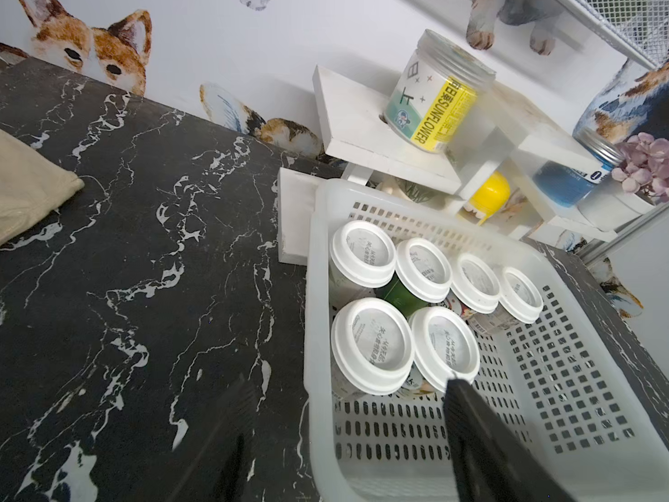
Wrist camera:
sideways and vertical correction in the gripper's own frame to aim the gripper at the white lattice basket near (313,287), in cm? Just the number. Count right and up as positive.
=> -2.9, -5.2
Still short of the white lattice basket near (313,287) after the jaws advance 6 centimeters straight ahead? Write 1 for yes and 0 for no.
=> 1
